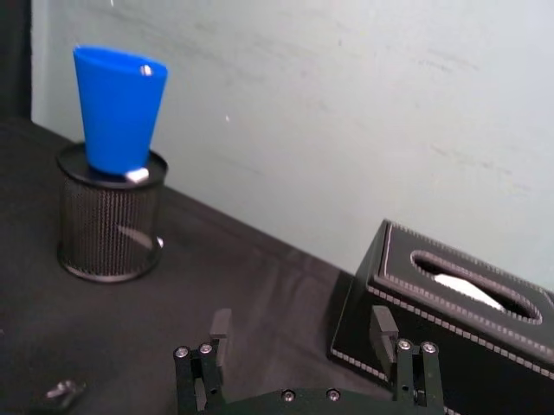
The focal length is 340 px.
What depth would a depth sensor at the camera report for the spot at pixel (57,28)? Use meters.
I'd say 0.794 meters.

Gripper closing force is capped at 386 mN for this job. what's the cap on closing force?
386 mN

The spot at pixel (132,305) is less than 0.12 meters from camera, true?
No

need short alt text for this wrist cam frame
Gripper facing household items on a dark surface

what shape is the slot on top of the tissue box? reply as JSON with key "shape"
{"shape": "oval"}

Estimate the camera's range to the black tissue box @ (451,320). Use meters.
I'd estimate 0.243 meters.

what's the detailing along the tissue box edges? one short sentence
It has light-coloured stitching along its edges.

